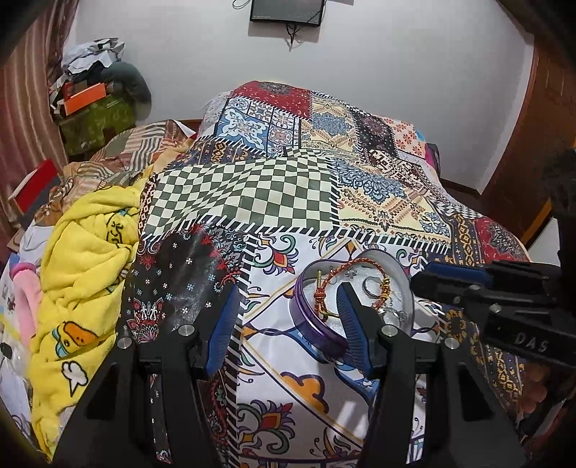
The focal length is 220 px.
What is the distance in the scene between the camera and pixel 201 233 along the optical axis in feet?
0.641

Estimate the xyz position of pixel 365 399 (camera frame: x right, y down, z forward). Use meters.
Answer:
(0.053, 0.116, 0.114)

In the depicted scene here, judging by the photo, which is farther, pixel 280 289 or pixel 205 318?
pixel 280 289

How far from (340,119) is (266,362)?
0.650 m

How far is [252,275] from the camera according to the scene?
18.0 cm

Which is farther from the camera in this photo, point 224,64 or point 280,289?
point 224,64

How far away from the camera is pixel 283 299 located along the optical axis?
0.561ft

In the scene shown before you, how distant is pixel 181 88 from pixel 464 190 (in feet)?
8.252

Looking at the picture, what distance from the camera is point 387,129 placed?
0.617 m

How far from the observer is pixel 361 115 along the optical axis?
2.097 ft

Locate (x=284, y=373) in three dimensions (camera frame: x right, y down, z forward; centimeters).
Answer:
(-0.3, 9.7, 12.9)

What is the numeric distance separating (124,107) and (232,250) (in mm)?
1519

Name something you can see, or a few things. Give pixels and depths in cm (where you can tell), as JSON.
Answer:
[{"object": "red-and-gold braided bracelet", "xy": [320, 298]}, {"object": "white wall", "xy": [360, 54], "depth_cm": 95.1}, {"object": "patchwork bedspread", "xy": [252, 187], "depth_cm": 23.3}, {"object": "yellow blanket", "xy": [86, 259]}, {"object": "round purple jewelry tin", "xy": [316, 324], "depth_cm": 13.4}]

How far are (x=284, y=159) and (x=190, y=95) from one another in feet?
4.331

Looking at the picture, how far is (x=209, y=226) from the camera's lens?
199 millimetres

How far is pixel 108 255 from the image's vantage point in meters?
0.243

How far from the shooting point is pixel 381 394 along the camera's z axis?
0.155 feet
